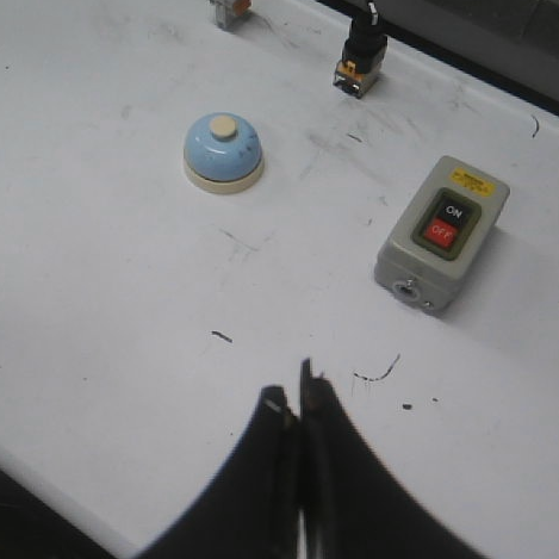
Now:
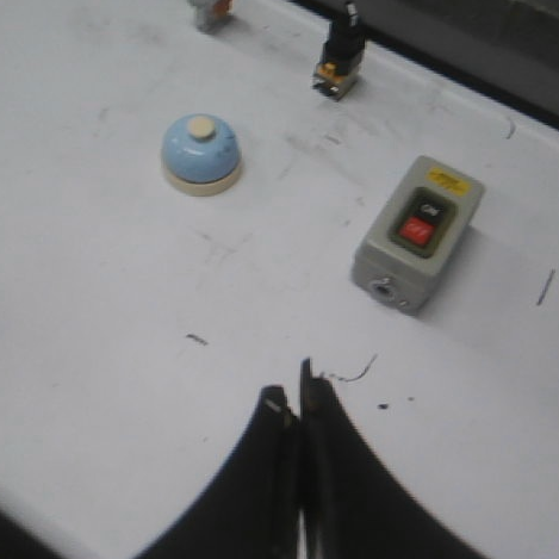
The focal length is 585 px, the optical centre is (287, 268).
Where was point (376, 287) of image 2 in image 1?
[399, 288]
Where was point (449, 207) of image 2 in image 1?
[474, 209]
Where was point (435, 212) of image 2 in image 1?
[459, 214]
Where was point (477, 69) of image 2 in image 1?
[501, 66]
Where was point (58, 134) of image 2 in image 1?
[81, 132]
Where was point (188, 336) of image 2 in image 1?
[213, 333]
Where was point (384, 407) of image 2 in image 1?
[408, 407]
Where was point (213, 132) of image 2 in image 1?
[236, 132]
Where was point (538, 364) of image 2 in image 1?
out of view
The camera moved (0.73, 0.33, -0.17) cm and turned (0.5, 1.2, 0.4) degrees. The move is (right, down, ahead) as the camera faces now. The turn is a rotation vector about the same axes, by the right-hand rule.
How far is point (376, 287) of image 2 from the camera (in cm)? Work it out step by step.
Match in image 1: (399, 288)
Lens distortion: small
With the camera's turn undone = (399, 288) rotated by (-0.5, -1.2, -0.4) degrees = (387, 292)
Disparity in x = 387 − 376 = 11 px
Pixels from centre = 387 − 287 = 100 px
Depth = (focal length × move right − pixels from centre × move ahead) / disparity = (585 × 0.73 − 100 × (-0.17)) / 11 = (427.05 − (-17)) / 11 = 444.05 / 11 = 40.4 cm
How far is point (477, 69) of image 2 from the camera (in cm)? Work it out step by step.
Match in image 1: (501, 66)
Lens distortion: small
With the camera's turn undone = (501, 66) rotated by (-0.5, -1.2, -0.4) degrees = (485, 72)
Disparity in x = 485 − 477 = 8 px, too small to triangulate
Estimated depth ≈ 53.9 cm
